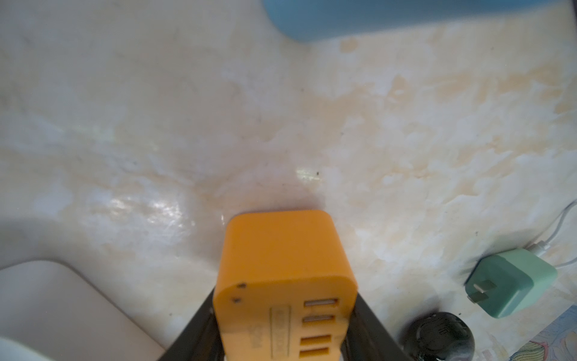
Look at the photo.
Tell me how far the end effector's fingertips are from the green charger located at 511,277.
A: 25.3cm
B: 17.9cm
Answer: B
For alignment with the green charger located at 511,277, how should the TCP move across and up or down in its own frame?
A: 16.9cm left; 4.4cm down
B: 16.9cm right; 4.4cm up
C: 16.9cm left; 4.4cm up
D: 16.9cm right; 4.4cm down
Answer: D
